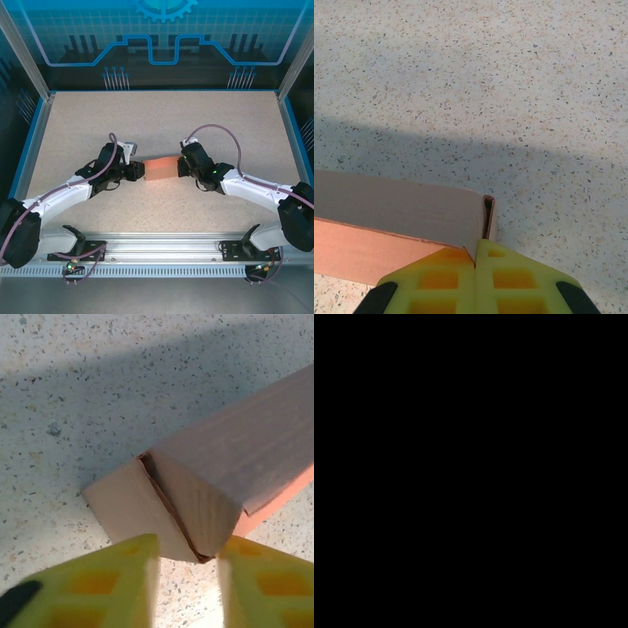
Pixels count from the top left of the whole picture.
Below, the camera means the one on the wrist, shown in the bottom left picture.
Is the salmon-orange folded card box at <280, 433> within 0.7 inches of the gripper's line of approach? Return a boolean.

False

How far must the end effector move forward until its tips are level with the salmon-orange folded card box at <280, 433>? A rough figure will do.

Estimated 3 centimeters.

